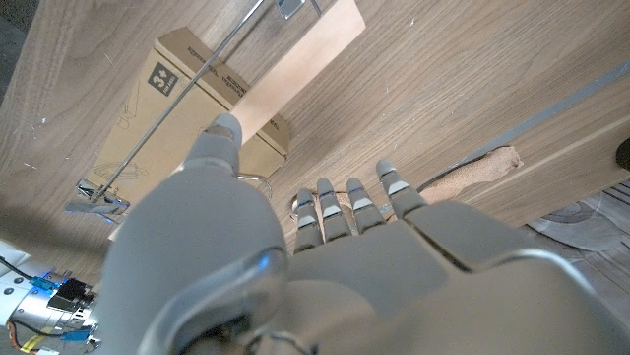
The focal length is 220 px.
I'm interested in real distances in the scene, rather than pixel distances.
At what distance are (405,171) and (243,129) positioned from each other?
0.269m

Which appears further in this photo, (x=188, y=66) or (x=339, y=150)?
(x=339, y=150)

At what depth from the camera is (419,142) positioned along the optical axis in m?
0.326

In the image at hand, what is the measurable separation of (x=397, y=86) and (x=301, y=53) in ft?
0.502

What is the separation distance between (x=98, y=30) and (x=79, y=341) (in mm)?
379

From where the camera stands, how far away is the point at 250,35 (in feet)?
0.754

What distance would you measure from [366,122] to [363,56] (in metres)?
0.077

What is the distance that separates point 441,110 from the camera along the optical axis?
29.8 centimetres

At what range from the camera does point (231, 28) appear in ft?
0.740

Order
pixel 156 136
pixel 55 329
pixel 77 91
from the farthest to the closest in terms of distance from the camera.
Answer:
pixel 55 329 > pixel 77 91 > pixel 156 136

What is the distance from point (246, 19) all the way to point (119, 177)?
21.1cm

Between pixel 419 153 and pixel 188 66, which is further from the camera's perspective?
pixel 419 153

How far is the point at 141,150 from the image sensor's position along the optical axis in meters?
0.227

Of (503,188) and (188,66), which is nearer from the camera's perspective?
(188,66)

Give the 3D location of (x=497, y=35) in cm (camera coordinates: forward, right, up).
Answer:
(24.7, 21.1, 15.3)

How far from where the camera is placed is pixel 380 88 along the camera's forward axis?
0.895 feet

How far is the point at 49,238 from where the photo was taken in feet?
1.304

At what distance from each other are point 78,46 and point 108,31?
0.129ft

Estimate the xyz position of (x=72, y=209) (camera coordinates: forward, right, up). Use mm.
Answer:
(232, -252, -26)

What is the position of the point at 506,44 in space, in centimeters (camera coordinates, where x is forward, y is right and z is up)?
(25.3, 22.7, 14.7)

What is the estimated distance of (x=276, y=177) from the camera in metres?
0.346

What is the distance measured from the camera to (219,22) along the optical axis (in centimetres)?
22.1

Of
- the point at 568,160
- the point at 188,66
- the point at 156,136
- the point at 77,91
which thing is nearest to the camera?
the point at 188,66
